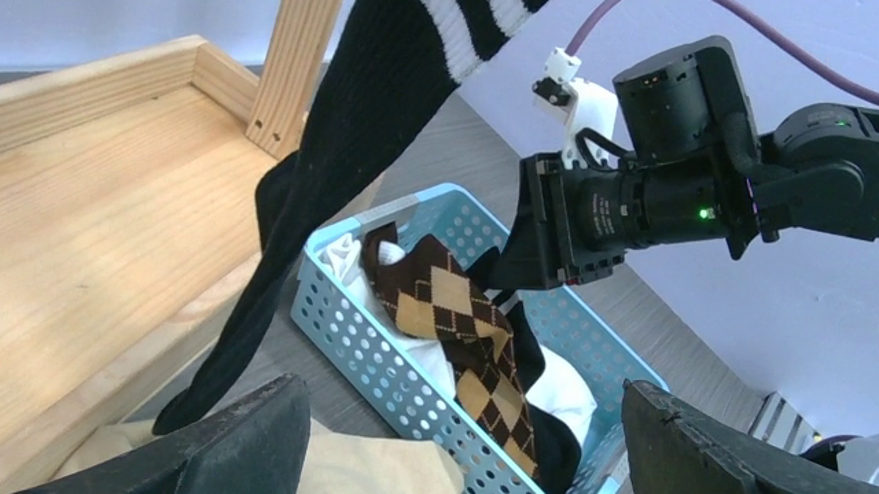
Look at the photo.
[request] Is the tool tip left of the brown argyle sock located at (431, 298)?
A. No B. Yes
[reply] A
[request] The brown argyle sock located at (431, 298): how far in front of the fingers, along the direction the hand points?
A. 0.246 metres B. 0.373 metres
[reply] A
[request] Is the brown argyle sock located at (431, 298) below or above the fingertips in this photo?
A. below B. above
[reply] B
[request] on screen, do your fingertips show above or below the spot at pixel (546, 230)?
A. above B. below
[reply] B
